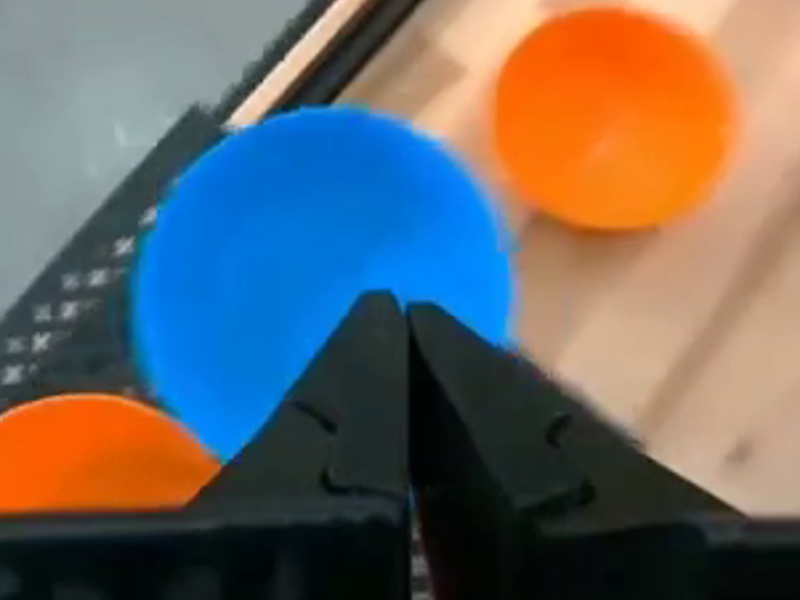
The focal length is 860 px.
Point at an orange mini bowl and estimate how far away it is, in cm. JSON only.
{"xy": [612, 102], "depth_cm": 46.7}
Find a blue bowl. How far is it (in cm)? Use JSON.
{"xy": [330, 208], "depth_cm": 31.7}
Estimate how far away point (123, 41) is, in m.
1.514
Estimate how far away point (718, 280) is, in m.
0.437
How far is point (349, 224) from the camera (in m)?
0.316
